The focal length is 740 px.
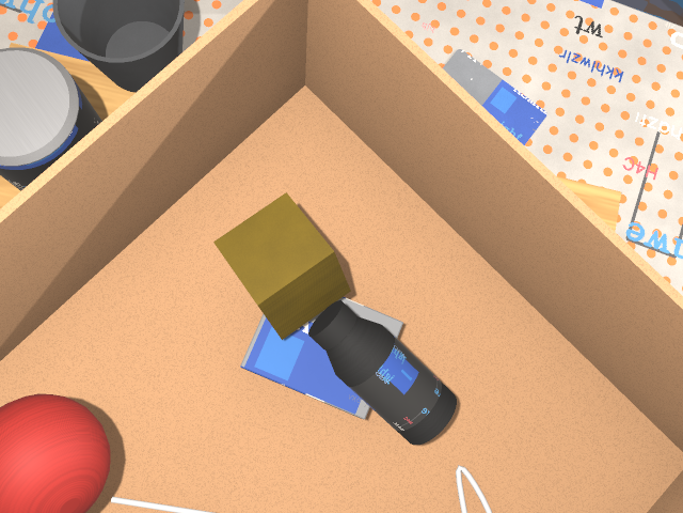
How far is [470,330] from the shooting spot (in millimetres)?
534

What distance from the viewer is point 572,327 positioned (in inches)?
20.11

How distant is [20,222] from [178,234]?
0.537 ft

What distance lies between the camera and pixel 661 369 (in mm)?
449

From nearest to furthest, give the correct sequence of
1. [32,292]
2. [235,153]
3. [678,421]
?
[32,292] < [678,421] < [235,153]

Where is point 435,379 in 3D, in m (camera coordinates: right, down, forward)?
(0.061, 0.079, 0.479)

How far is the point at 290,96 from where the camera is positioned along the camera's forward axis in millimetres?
556

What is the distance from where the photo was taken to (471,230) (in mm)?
521

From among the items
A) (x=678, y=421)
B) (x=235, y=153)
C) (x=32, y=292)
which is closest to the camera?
(x=32, y=292)

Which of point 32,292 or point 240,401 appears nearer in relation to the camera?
point 32,292

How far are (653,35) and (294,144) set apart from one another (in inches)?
11.85

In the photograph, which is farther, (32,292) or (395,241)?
(395,241)

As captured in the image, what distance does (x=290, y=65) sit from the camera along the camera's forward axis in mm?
505

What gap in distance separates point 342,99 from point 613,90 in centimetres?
22.0

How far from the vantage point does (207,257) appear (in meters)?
0.532

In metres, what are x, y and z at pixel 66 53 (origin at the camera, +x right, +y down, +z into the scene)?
(-0.206, -0.152, 0.558)

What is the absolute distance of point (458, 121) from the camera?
16.13 inches

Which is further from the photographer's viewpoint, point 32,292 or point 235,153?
point 235,153

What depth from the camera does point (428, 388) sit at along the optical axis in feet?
1.538

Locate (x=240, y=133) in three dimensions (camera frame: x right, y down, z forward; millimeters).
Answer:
(-72, -88, 532)

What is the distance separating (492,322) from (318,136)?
18.7 cm

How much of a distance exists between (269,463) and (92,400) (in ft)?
0.422

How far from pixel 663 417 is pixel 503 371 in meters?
0.110
